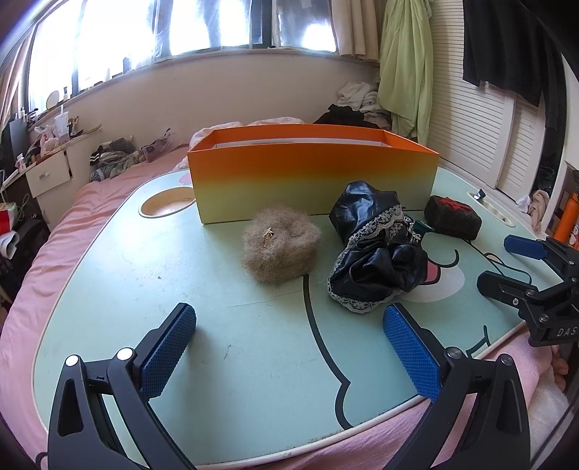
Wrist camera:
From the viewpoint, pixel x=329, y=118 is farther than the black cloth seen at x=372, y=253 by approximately 98.1 cm.
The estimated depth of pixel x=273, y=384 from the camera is 8.7 cm.
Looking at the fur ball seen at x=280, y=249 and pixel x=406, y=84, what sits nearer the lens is the fur ball seen at x=280, y=249.
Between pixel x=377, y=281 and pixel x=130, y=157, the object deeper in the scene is pixel x=130, y=157.
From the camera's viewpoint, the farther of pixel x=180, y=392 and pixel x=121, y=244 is pixel x=121, y=244.
